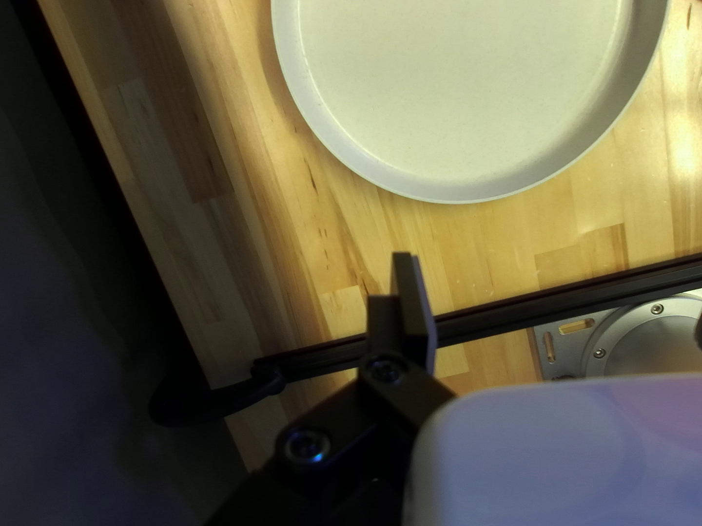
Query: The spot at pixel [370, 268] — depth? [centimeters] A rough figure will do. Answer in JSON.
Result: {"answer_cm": 41}
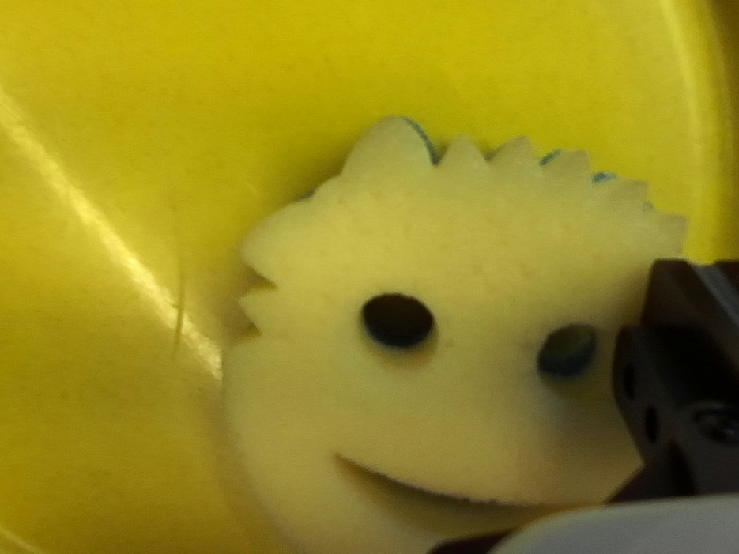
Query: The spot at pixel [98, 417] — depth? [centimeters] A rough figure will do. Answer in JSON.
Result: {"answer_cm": 21}
